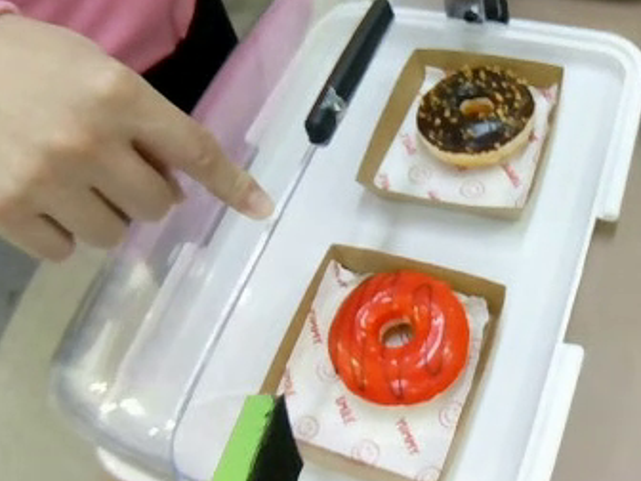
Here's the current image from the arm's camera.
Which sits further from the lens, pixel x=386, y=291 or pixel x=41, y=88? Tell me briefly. It would be pixel x=386, y=291.
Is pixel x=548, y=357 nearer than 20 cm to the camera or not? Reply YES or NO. NO
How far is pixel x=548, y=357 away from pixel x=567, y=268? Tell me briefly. It's about 6.8 cm.
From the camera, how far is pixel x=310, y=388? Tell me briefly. It's 46.5 cm away.
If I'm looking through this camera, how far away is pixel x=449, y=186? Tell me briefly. About 51.8 cm from the camera.
